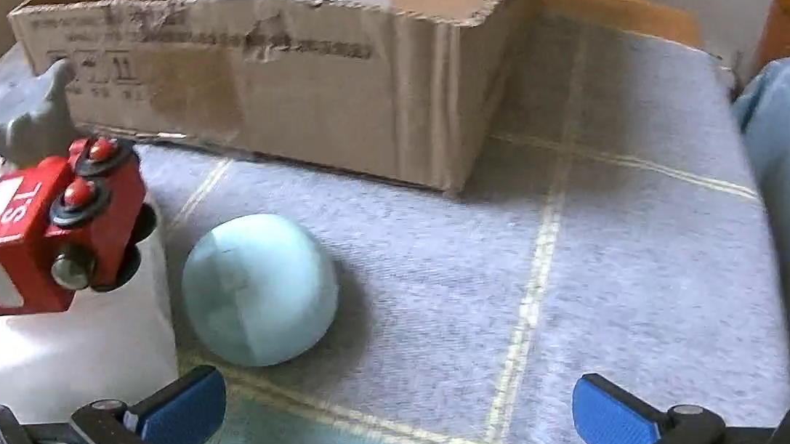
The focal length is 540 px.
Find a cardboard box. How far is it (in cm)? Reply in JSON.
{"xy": [304, 92], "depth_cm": 20.4}
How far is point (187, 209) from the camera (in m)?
0.224
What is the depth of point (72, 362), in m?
0.130
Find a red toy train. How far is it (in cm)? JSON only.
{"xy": [49, 237], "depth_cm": 11.9}
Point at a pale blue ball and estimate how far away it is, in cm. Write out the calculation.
Position in the image: (260, 292)
Edges: (193, 332), (323, 249)
Size in pixels = sqrt((323 - 193)**2 + (332 - 249)**2) = 154 px
True size ~ 5.2 cm
Distance = focal length * true size / size in pixels = 540 * 5.2 / 154 = 18.2 cm
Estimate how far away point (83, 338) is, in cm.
13.0
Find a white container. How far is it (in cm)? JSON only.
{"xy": [78, 339], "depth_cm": 12.9}
